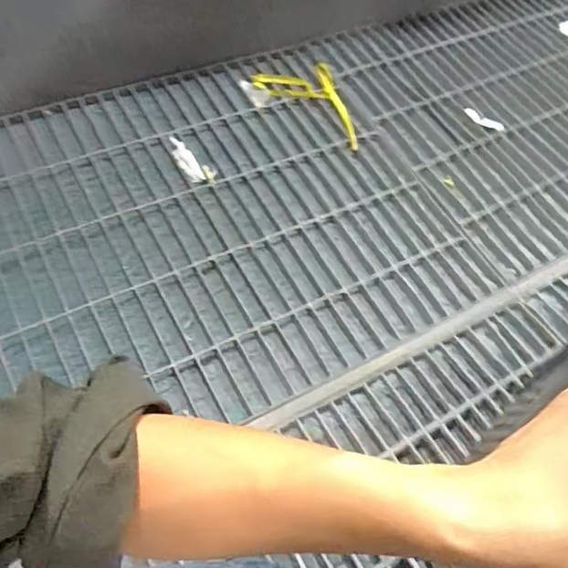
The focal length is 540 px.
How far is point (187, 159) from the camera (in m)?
1.30
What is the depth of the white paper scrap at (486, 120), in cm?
153.1
